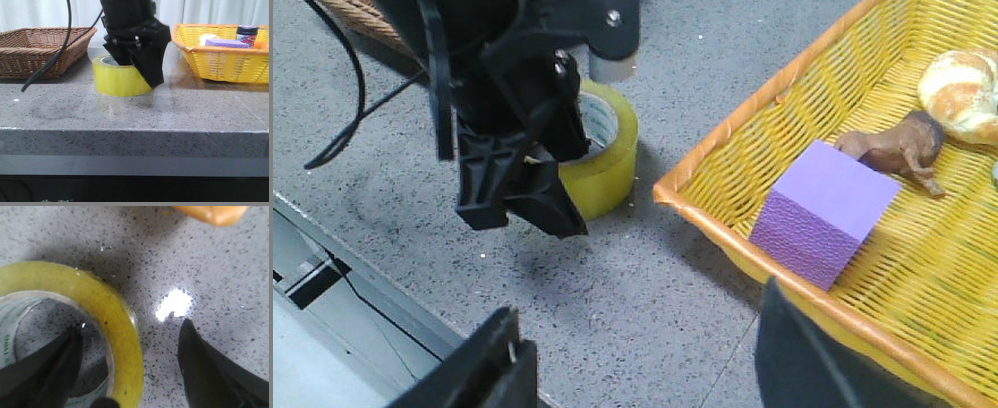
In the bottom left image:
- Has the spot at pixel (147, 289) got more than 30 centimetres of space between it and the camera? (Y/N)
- N
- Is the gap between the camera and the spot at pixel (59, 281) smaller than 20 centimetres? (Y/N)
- Y
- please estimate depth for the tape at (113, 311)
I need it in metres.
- Estimated at 0.104 metres.
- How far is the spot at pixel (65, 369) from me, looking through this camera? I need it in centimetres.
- Close to 9.1 centimetres.
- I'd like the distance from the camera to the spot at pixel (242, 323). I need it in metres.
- The camera is 0.150 metres from the spot at pixel (242, 323).
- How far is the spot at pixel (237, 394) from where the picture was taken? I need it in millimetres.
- It's 65 millimetres away.
